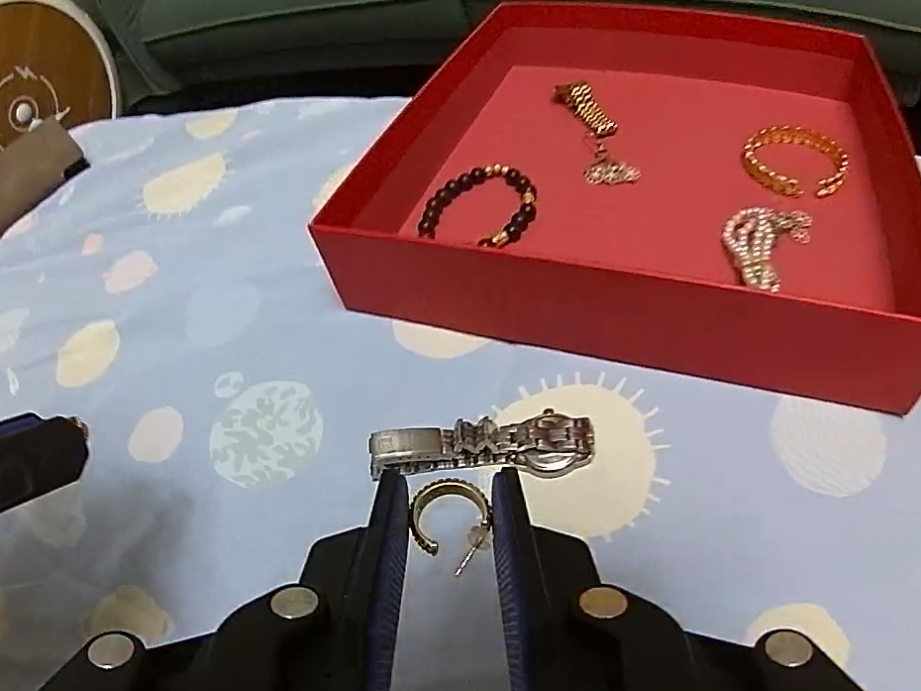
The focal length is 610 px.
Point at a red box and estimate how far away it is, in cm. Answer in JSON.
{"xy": [620, 272], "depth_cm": 18.5}
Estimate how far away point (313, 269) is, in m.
0.29
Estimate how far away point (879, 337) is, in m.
0.16
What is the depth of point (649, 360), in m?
0.21
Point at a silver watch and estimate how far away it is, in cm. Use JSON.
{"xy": [554, 442], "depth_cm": 20.1}
